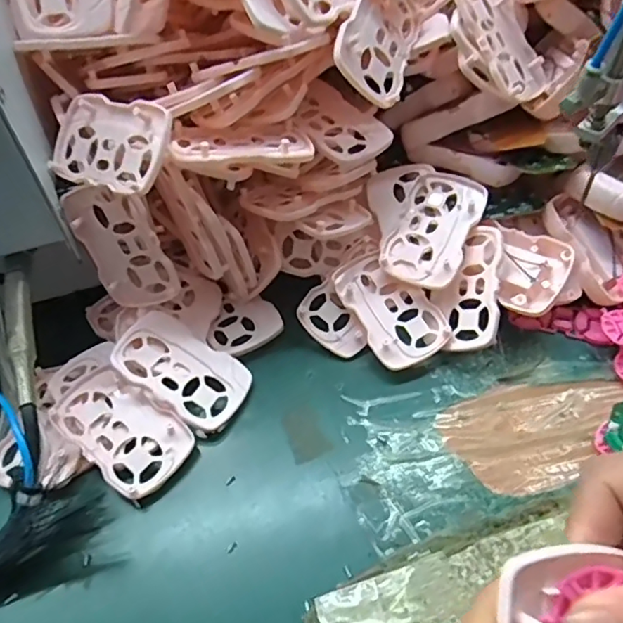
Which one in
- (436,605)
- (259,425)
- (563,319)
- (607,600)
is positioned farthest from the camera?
(563,319)

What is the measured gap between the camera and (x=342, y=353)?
0.394m

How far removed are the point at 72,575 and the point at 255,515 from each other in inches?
4.11

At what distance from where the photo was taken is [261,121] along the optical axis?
0.368m

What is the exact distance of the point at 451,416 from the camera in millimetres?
361

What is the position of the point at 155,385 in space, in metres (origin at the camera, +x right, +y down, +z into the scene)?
(-0.100, 0.048, 0.358)

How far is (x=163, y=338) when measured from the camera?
0.376 m

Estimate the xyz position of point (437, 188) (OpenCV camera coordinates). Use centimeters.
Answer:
(9.3, -9.0, 40.8)

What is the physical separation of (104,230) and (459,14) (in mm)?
269

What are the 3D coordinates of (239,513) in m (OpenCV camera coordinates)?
(-0.042, 0.119, 0.328)

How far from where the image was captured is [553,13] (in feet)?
1.255

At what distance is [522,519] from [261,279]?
22.7 centimetres

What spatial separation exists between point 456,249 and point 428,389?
9.9 centimetres

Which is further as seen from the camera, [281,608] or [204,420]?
[204,420]

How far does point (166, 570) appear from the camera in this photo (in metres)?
0.309

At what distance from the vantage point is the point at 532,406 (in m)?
0.365

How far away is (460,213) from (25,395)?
30.4 centimetres

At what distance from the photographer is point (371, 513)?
0.321m

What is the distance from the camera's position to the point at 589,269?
0.390 meters

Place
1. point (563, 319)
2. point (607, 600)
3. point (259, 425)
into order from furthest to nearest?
point (563, 319) → point (259, 425) → point (607, 600)

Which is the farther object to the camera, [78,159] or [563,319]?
[563,319]

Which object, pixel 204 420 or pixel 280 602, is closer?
pixel 280 602

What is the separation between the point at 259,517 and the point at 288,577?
3.8 centimetres
